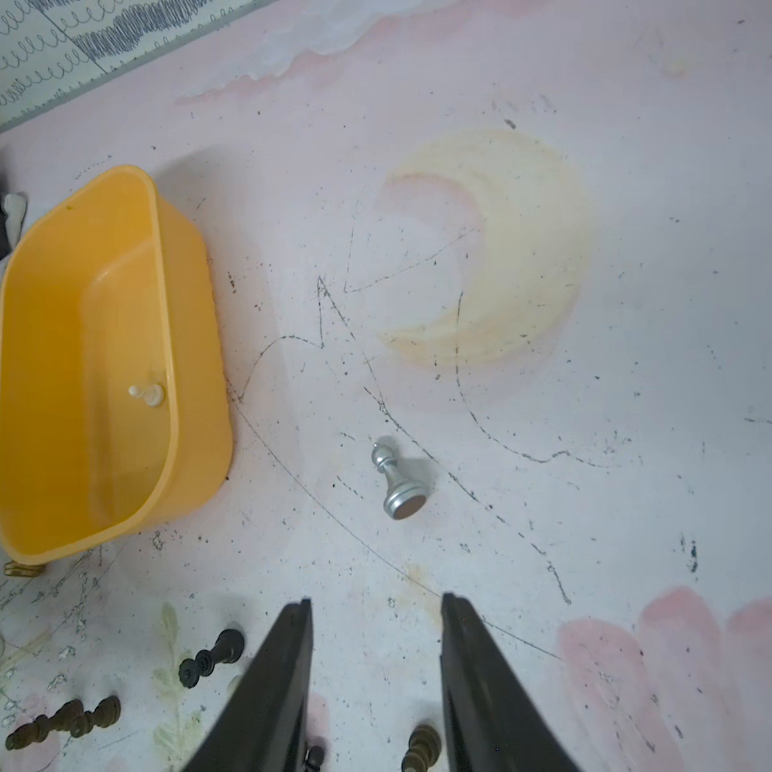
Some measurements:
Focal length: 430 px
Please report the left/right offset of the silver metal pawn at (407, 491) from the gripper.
Right 1.9 centimetres
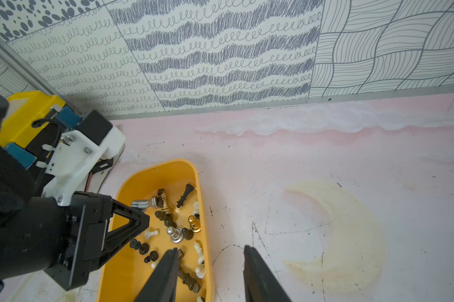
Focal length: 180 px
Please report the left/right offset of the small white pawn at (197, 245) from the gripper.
Left 1.9 centimetres
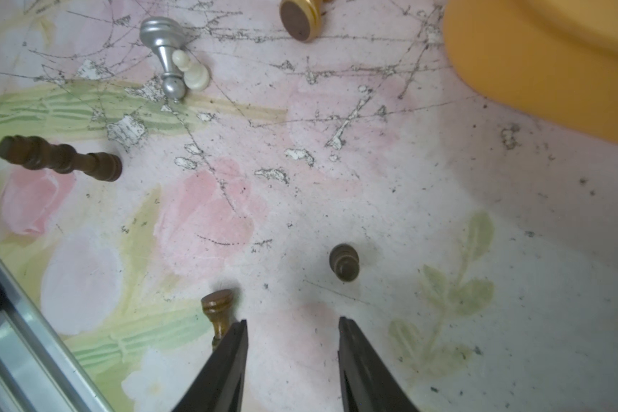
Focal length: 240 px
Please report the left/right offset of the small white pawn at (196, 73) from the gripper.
Left 5.8 centimetres
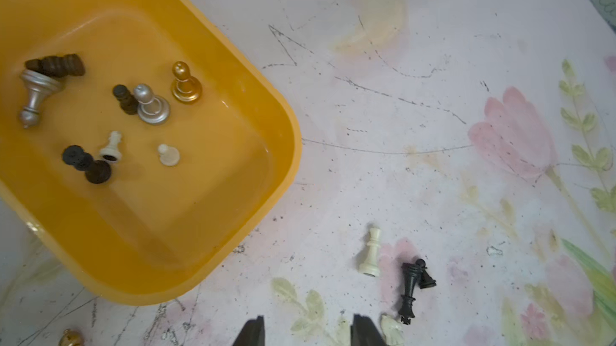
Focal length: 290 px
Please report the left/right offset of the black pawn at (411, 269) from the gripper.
Right 9.1 centimetres
